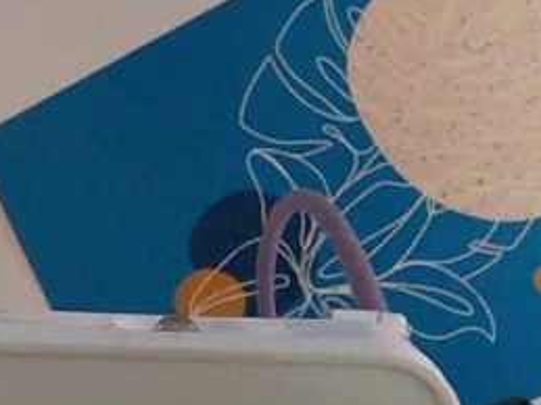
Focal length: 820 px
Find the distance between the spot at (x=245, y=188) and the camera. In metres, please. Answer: I'd say 0.721 metres.
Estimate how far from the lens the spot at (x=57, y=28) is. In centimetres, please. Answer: 72.6 centimetres or so.
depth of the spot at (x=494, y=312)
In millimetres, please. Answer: Estimated at 711 millimetres.
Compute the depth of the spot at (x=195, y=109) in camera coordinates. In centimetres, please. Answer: Roughly 72.3 centimetres from the viewpoint.
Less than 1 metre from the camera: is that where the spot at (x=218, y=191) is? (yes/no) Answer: Yes
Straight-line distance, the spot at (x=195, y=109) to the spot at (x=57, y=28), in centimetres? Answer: Straight line: 14.6 centimetres.
